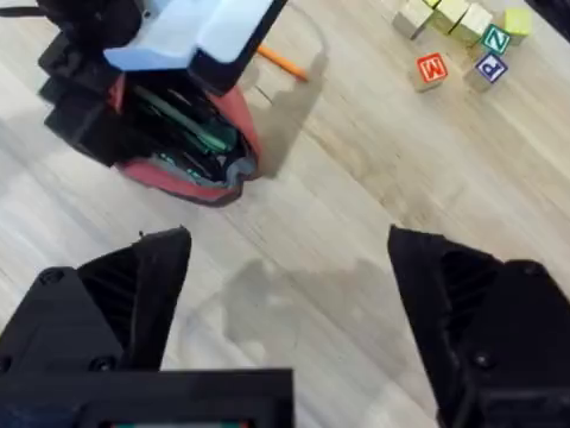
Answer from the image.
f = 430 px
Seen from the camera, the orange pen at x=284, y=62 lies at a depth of 0.50 m.
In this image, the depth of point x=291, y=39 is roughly 0.51 m.
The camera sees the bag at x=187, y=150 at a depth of 0.45 m.
